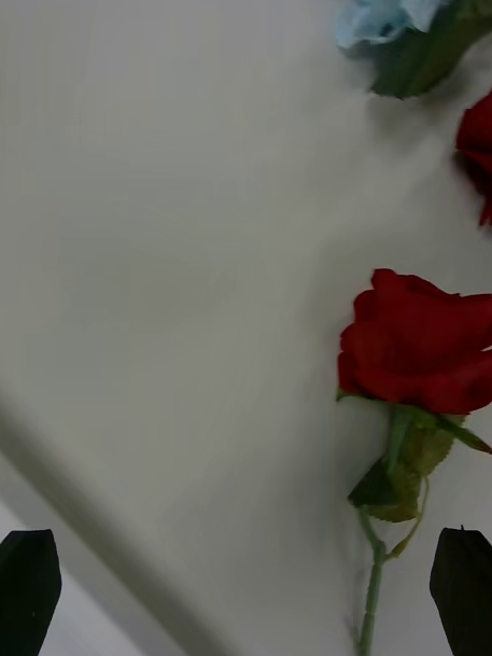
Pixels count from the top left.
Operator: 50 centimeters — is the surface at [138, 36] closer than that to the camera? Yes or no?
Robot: yes
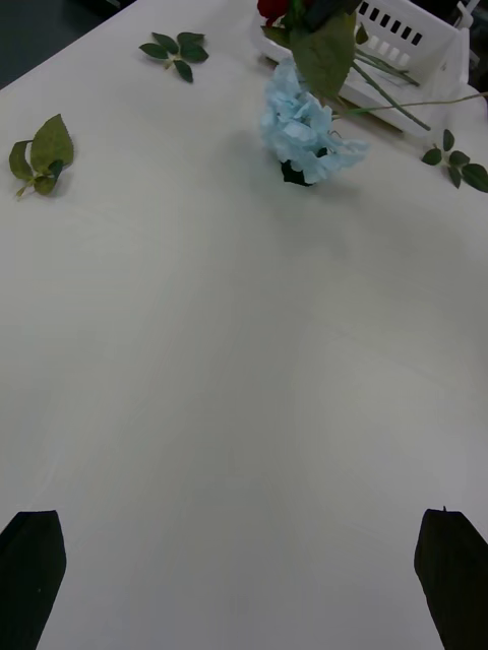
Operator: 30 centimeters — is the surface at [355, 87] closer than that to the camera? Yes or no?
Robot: no
